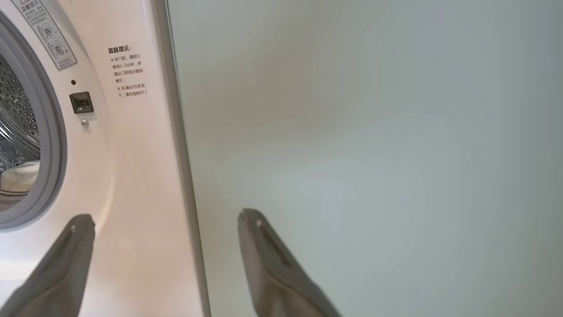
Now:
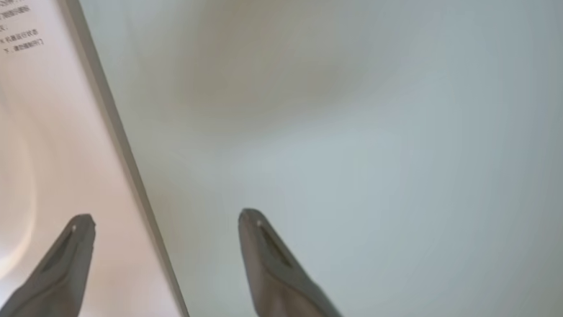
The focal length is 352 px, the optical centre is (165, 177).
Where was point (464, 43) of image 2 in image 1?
[436, 124]
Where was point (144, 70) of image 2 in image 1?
[212, 119]
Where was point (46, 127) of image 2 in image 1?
[133, 150]
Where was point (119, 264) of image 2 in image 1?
[162, 266]
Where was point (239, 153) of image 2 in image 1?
[271, 185]
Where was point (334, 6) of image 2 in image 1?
[347, 91]
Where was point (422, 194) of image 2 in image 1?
[407, 232]
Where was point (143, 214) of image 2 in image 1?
[190, 225]
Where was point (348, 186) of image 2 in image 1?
[351, 219]
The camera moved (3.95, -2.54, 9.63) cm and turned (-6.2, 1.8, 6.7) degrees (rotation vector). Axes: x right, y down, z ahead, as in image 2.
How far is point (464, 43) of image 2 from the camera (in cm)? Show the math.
Same point in image 1: (436, 124)
Lens distortion: too large to triangulate
Depth ≈ 20.3 cm
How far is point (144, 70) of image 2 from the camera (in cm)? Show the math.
Same point in image 1: (212, 119)
Lens distortion: small
With the camera's turn undone = (212, 119) rotated by (6.2, -1.8, -6.7) degrees = (192, 75)
Shift in x = 192 − 144 = 48 px
Pixels from centre = 192 − 165 = 27 px
Depth = (focal length × move right − pixels from centre × move ahead) ÷ shift = (352 × 3.95 − 27 × 9.63) ÷ 48 = (1390.4 − 260.01) ÷ 48 = 1130.39 ÷ 48 = 23.5 cm
